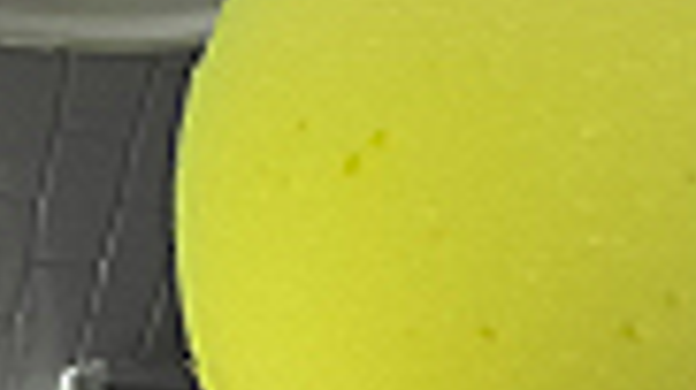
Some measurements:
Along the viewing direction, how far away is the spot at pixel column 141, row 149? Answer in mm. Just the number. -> 690
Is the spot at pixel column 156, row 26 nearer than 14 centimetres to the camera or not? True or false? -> False
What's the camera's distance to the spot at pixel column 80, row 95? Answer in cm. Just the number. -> 63.2
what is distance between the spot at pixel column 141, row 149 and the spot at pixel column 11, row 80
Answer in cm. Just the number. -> 14.4
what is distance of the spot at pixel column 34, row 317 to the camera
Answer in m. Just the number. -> 0.730
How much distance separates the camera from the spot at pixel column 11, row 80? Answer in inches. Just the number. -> 23.4
